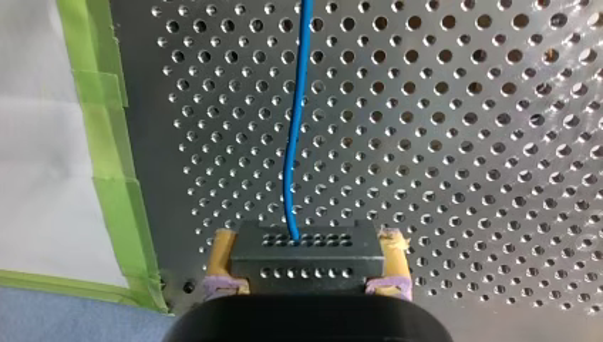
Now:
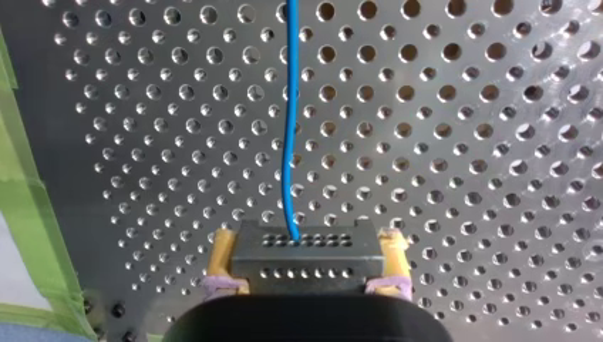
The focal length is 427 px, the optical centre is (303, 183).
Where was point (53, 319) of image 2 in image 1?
[128, 295]
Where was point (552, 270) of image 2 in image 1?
[551, 258]
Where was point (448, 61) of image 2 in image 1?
[472, 95]
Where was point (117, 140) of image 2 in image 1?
[204, 148]
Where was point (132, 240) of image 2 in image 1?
[207, 228]
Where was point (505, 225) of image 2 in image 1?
[513, 222]
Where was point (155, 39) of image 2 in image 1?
[244, 72]
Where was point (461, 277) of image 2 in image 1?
[477, 263]
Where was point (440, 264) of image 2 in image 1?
[460, 252]
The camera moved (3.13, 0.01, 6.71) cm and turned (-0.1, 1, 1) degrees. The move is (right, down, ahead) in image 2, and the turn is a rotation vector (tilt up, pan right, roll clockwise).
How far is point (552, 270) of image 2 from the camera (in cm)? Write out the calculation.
Match in image 1: (551, 258)
Lens distortion: small
With the camera's turn undone = (551, 258) rotated by (0.1, -1, -1) degrees = (542, 252)
Shift in y = 252 − 270 = -18 px
Pixels from centre = 252 − 183 = 69 px
Depth = (focal length × move down − pixels from centre × move ahead) ÷ shift = (427 × 0.01 − 69 × 6.71) ÷ (-18) = (4.27 − 462.99) ÷ (-18) = -458.72 ÷ (-18) = 25.5 cm
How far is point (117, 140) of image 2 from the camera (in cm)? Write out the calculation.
Match in image 1: (204, 148)
Lens distortion: small
With the camera's turn undone = (204, 148) rotated by (0.1, -1, -1) degrees = (195, 149)
Shift in x = 195 − 117 = 78 px
Pixels from centre = 195 − 303 = -108 px
Depth = (focal length × move right − pixels from centre × move ahead) ÷ shift = (427 × 3.13 − (-108) × 6.71) ÷ 78 = (1336.51 − (-724.68)) ÷ 78 = 2061.19 ÷ 78 = 26.4 cm
